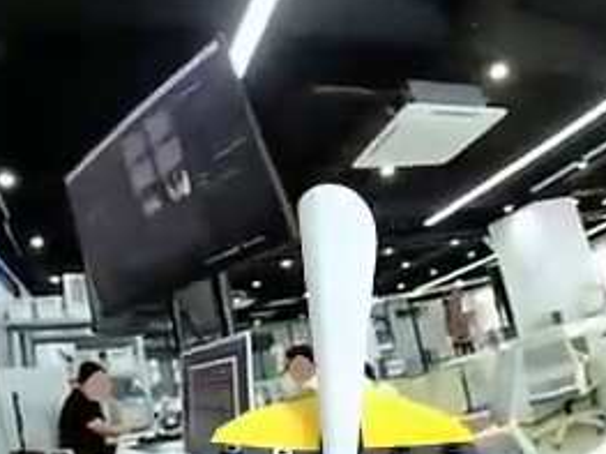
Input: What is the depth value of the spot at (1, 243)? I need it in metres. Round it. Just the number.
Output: 4.4
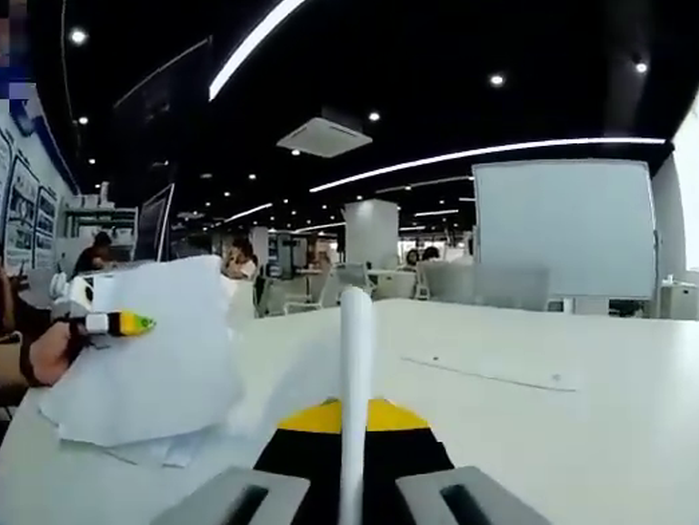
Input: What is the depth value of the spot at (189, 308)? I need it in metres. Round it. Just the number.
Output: 0.3
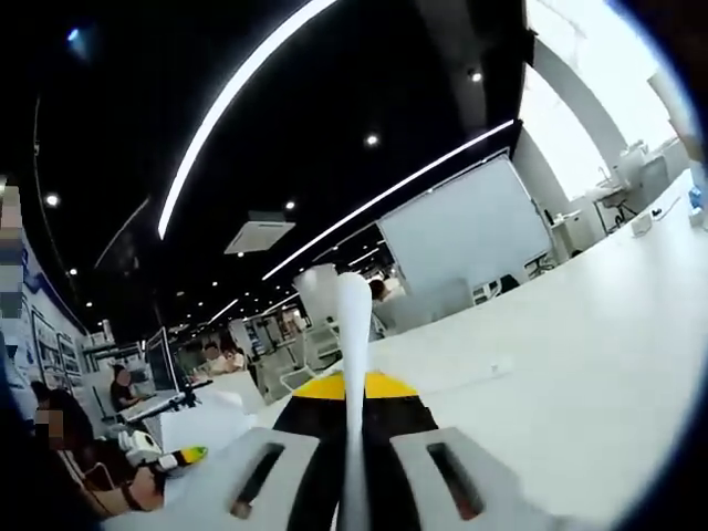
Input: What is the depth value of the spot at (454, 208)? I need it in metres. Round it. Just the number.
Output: 1.2
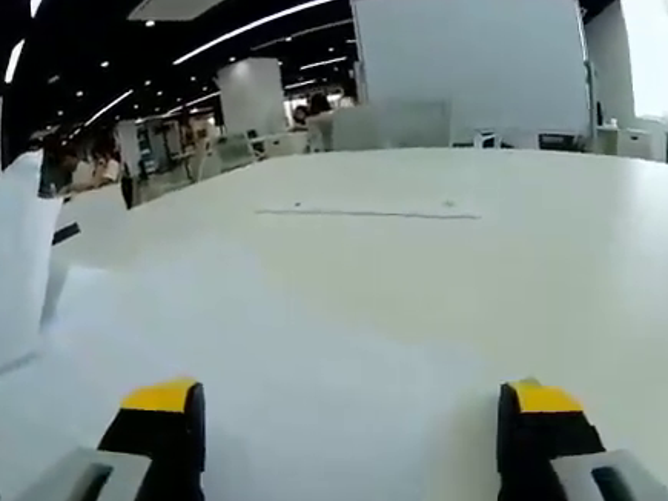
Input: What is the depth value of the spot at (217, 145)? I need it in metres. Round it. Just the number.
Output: 3.2
